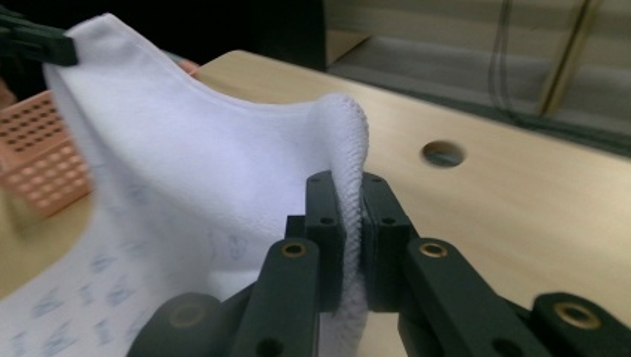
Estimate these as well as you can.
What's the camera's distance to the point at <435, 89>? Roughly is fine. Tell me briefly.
The depth is 1612 mm.
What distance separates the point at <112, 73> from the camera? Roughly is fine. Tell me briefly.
Estimated at 254 mm.
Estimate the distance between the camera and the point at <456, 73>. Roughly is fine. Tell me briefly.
It's roughly 1673 mm from the lens.
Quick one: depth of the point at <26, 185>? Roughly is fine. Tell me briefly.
I'd say 395 mm.
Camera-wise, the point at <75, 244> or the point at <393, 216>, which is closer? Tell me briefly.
The point at <393, 216>, I think.
